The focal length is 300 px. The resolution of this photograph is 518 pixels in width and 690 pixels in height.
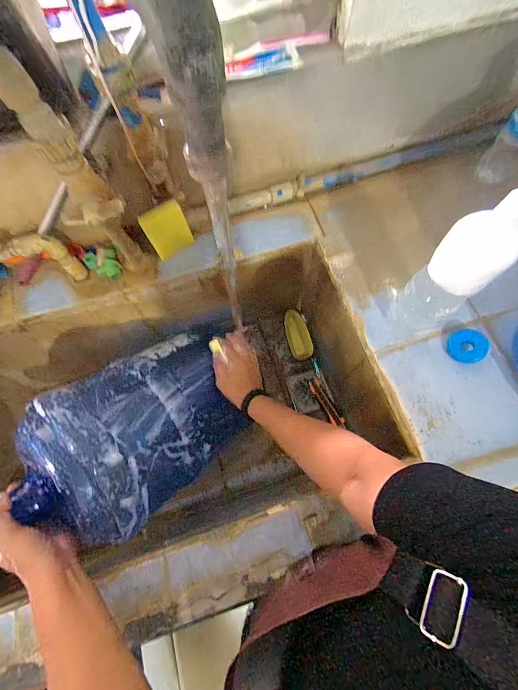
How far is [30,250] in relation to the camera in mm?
490

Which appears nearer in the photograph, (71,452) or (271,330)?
(71,452)

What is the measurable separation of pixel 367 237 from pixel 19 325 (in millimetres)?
676

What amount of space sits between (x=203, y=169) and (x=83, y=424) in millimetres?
339

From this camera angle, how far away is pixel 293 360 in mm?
790

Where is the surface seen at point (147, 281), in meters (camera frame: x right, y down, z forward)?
(-0.213, -0.122, 0.584)

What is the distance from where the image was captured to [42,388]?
0.73 m

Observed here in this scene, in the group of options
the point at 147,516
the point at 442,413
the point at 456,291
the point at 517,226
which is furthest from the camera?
the point at 442,413

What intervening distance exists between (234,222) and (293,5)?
11.93 inches

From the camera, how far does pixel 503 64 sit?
20.76 inches

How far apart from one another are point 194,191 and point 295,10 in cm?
28.1

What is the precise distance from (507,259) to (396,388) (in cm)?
23.5

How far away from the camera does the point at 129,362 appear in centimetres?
51.1

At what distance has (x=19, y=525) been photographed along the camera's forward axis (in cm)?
37.3

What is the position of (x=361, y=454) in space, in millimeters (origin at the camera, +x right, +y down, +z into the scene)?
(120, 128, 355)

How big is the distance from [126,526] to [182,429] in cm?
14.3

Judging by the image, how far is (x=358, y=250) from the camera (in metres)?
0.58

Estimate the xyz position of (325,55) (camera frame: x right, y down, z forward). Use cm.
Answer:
(9.7, -42.5, 44.6)

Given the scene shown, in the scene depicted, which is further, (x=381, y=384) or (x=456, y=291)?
(x=381, y=384)

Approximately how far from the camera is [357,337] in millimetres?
541

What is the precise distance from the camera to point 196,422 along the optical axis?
490mm

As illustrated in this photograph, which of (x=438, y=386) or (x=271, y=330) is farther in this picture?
(x=271, y=330)

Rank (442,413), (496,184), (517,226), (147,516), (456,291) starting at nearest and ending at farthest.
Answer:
(517,226), (456,291), (147,516), (442,413), (496,184)
